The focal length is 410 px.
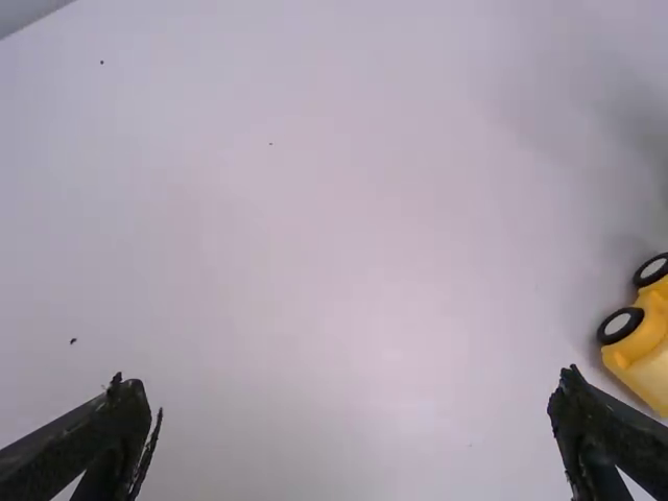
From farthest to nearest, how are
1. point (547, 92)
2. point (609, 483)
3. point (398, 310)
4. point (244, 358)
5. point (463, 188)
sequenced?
point (547, 92), point (463, 188), point (398, 310), point (244, 358), point (609, 483)

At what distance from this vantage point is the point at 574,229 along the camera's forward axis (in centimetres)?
26.4

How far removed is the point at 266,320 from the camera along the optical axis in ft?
0.709

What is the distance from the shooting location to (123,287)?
0.693 feet

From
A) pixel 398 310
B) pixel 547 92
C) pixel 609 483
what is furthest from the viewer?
pixel 547 92

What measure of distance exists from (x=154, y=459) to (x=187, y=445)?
1.5 cm

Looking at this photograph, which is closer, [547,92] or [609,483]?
[609,483]

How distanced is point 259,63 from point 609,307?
0.899ft

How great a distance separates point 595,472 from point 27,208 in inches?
10.59

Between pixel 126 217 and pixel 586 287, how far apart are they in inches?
10.82

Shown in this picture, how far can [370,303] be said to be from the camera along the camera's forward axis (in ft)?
0.746

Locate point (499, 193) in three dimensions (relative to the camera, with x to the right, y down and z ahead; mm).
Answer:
(102, -40, 265)

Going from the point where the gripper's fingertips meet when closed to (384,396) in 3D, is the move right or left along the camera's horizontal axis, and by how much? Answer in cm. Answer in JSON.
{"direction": "right", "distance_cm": 2.1}

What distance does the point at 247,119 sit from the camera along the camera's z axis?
0.257 meters

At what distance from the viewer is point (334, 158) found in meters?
0.256

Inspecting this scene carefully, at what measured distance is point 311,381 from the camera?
20.9 cm

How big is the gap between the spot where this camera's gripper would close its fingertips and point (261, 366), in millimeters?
123

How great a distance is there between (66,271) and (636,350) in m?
0.301

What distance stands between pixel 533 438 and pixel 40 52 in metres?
0.369

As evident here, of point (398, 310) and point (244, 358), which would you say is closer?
point (244, 358)

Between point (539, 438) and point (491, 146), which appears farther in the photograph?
point (491, 146)

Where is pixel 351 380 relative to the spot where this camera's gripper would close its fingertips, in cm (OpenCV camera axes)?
(0.4, 3.1, 11.7)

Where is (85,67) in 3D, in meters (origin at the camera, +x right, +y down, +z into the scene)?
(-0.162, -0.118, 0.253)

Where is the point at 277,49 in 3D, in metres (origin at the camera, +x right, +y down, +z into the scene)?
(-0.045, -0.141, 0.279)

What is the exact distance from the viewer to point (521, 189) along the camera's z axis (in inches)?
10.56

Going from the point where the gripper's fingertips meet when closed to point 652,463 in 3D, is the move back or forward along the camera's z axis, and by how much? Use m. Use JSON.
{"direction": "back", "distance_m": 0.031}

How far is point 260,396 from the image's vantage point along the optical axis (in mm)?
203
